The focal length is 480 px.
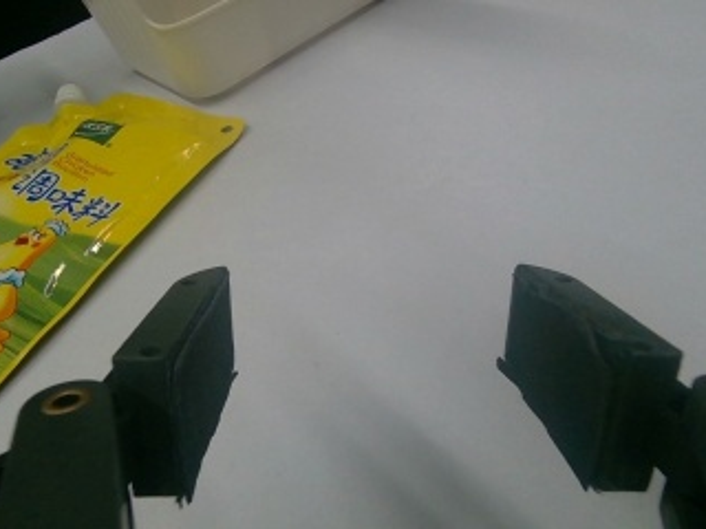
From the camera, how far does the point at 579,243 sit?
17.4 cm

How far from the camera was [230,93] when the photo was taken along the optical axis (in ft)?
0.97

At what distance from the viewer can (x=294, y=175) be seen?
0.756 feet

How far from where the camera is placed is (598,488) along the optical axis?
0.243 ft

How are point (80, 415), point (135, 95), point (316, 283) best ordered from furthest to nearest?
point (135, 95), point (316, 283), point (80, 415)

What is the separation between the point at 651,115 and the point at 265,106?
0.637 feet

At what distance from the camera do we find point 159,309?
0.265 ft

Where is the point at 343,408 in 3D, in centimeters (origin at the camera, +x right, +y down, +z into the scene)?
(-0.3, 4.5, 14.8)

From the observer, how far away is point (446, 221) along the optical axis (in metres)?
0.19

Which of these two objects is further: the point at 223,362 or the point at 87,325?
the point at 87,325

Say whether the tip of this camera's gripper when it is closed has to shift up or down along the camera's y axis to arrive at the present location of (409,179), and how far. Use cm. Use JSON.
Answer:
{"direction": "up", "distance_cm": 4.4}

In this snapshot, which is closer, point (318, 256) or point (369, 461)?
point (369, 461)

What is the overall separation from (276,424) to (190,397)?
81mm

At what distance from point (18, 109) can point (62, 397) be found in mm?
376

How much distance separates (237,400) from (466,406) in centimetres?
7.3

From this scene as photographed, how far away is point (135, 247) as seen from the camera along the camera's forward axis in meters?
0.22

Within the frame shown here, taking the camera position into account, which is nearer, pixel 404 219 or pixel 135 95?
pixel 404 219

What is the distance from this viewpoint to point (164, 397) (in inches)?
2.58

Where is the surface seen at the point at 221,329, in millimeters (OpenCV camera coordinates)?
(-25, 12, 91)

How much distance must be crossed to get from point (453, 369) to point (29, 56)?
47.5 centimetres

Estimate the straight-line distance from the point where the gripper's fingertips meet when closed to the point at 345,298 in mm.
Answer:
64

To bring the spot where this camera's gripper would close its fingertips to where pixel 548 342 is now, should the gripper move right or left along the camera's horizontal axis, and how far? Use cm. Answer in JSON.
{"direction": "right", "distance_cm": 3.1}

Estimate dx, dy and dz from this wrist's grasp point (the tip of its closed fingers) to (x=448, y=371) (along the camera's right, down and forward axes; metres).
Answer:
(0.026, 0.027, 0.037)

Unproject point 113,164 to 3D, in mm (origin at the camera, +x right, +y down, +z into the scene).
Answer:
(-124, -52, 241)

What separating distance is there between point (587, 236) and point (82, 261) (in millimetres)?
204

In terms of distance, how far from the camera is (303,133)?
254 millimetres

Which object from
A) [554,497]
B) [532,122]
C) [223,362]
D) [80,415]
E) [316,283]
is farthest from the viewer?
[532,122]
